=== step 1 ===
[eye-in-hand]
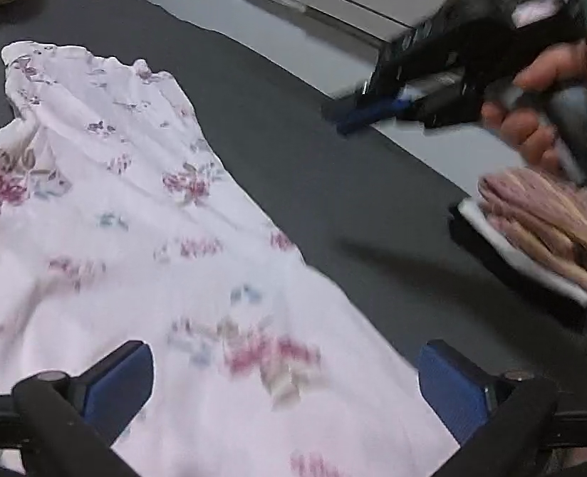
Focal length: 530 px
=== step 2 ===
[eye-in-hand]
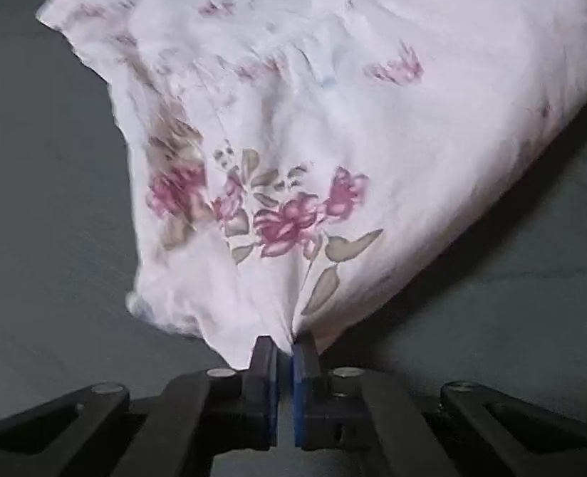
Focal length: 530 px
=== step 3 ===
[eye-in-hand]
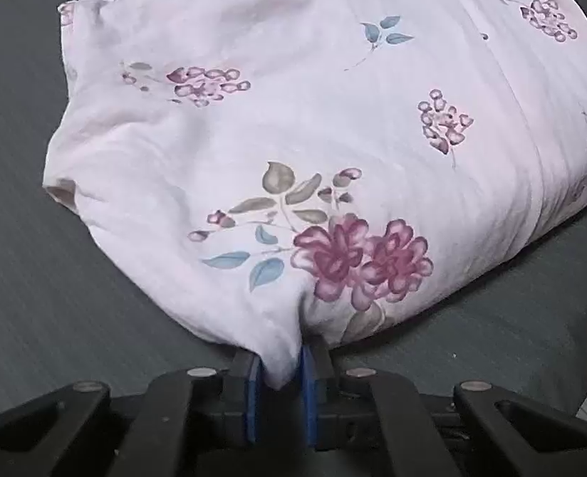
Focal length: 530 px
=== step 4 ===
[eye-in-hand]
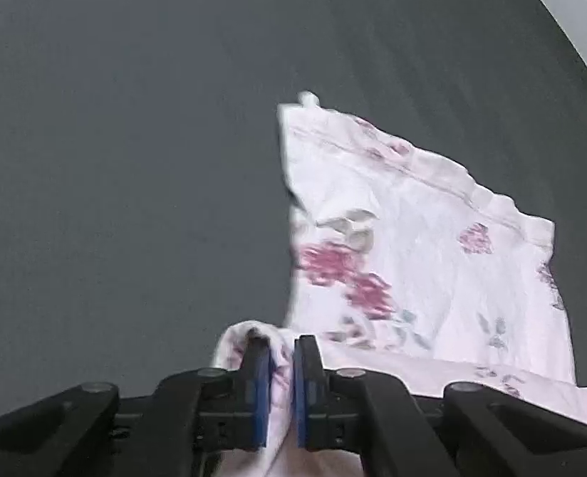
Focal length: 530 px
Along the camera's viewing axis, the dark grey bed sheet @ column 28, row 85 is 19cm out.
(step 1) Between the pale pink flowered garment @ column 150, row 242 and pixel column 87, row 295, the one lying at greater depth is the pale pink flowered garment @ column 150, row 242.
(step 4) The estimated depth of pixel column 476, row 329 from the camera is 25cm.
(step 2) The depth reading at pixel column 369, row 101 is 20cm.
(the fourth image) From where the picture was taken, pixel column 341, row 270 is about 23cm away.
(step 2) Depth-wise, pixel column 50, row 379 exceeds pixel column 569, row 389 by 6cm.
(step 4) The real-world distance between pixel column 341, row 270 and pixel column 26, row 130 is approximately 14cm.
